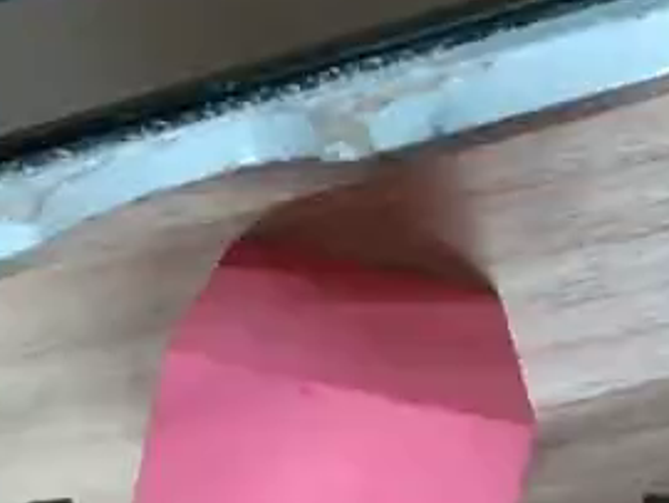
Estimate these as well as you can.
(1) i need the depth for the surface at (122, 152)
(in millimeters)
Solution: 147 mm.
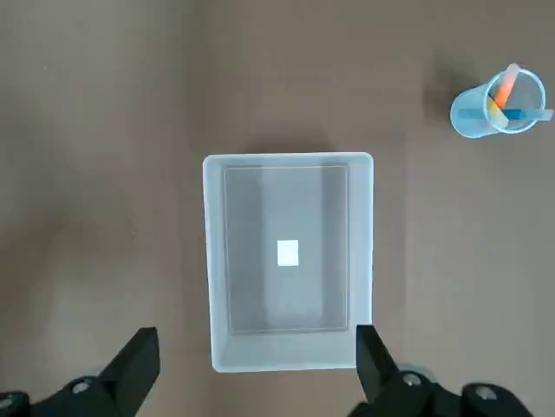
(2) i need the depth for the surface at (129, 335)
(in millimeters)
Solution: 591 mm.
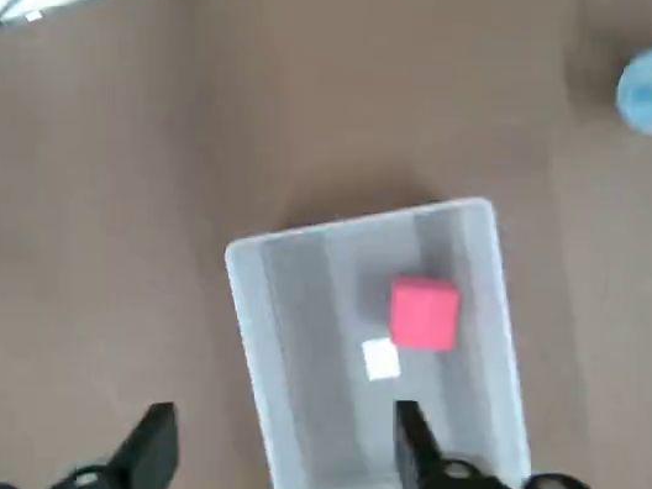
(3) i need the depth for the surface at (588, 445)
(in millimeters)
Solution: 525 mm.
